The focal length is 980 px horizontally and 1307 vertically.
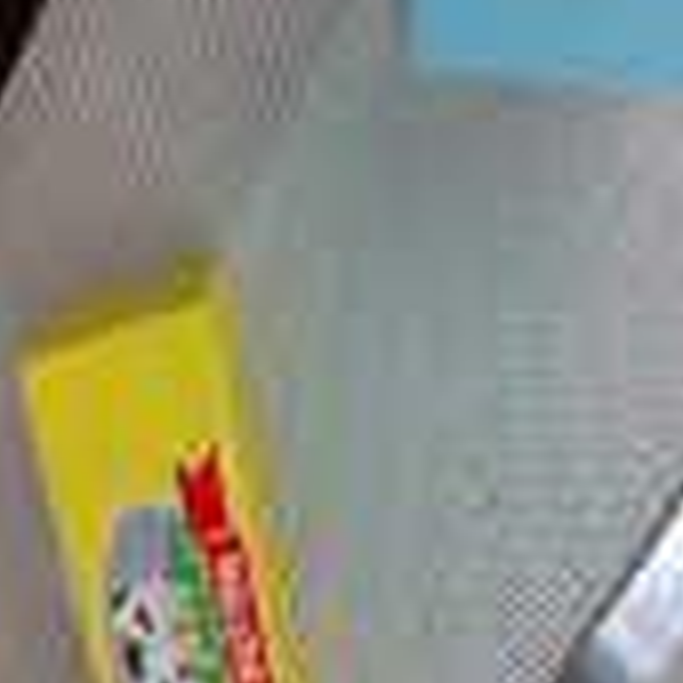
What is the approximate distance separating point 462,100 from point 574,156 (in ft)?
0.077

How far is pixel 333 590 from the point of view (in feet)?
0.649

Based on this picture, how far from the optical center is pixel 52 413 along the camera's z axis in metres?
0.171

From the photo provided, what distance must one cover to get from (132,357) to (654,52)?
0.307 feet

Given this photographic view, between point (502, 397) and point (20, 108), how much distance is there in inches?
3.86

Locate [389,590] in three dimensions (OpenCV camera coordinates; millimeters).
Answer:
(10, 38, 199)

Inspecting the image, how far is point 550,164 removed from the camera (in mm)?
186

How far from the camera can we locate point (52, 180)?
0.177 m

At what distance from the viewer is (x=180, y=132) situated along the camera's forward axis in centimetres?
17.6

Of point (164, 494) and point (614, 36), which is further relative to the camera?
point (164, 494)

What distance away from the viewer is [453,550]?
7.86 inches

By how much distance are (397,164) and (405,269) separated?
0.049ft

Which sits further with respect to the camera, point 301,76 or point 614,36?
point 301,76

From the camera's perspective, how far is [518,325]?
19.2 centimetres

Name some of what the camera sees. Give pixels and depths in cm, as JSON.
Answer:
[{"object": "butter packet", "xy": [188, 598], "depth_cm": 18.1}, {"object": "knife blade", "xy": [662, 590], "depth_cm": 20.4}]

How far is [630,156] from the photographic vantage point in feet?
0.614

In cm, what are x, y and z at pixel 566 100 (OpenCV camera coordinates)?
(4.2, -3.4, 18.4)
